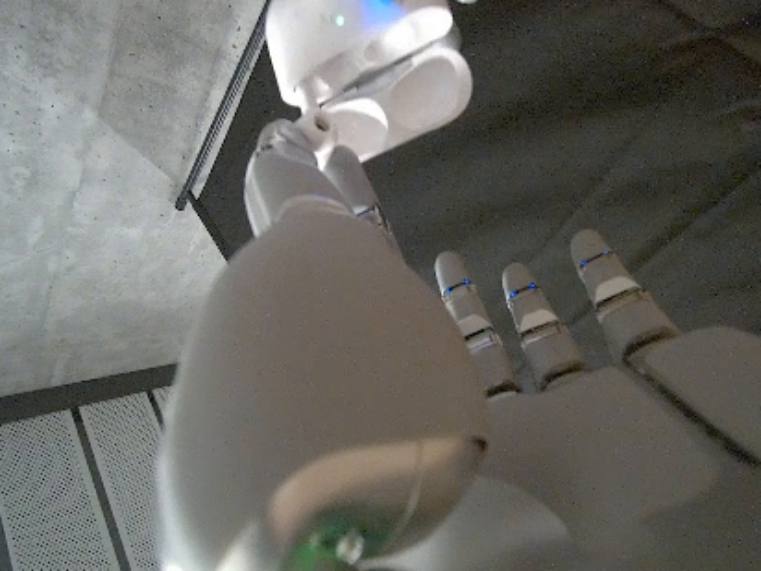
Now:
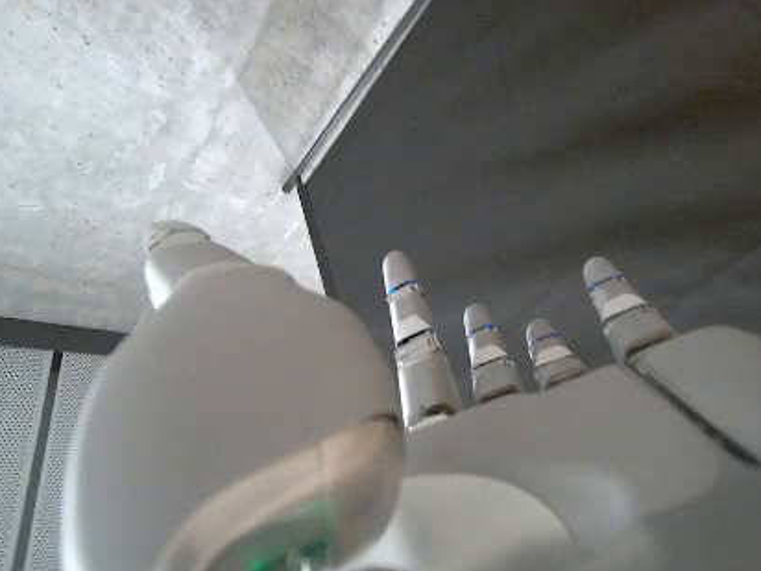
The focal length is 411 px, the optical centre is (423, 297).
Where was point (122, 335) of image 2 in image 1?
[41, 392]
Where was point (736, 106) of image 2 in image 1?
[540, 117]
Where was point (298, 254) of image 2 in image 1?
[207, 262]
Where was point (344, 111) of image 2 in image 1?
[221, 119]
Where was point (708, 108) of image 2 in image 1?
[523, 118]
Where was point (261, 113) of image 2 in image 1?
[133, 141]
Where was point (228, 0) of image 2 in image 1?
[67, 41]
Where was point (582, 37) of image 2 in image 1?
hidden
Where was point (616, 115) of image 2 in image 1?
[462, 124]
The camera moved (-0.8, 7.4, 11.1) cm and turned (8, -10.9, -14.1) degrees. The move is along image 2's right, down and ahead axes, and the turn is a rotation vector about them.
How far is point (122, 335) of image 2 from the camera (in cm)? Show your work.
Same point in image 1: (41, 392)
Lens distortion: small, but non-square pixels can throw off triangulation
Estimated depth ≈ 122.6 cm
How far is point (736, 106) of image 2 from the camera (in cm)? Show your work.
Same point in image 1: (540, 117)
Lens distortion: small, but non-square pixels can throw off triangulation
Estimated depth ≈ 36.1 cm
